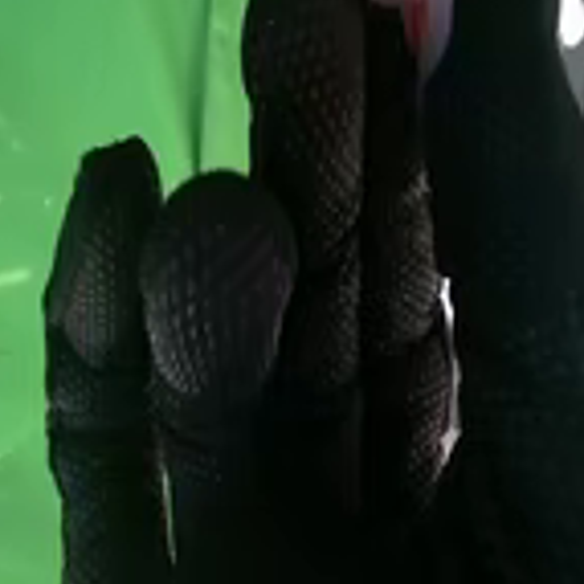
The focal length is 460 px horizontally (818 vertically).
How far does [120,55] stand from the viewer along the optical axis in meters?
1.066

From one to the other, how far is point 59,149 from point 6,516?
54.6cm

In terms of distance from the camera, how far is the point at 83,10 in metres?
1.002

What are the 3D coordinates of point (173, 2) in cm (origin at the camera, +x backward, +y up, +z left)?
(-112.6, 40.3, 29.3)

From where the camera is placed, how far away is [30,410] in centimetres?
110.4

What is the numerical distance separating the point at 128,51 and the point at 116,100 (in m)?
0.071

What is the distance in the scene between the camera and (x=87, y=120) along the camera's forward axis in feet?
3.441

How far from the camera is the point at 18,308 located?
103.9 cm

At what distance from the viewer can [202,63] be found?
120.0 centimetres

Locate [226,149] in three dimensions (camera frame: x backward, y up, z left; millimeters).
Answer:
(-1278, 223, 183)

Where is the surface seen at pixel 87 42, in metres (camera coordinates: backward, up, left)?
(-1.020, 0.316, 0.461)

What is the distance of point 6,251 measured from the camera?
99.7cm

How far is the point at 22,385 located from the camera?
108.0cm

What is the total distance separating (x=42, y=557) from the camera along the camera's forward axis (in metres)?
1.205
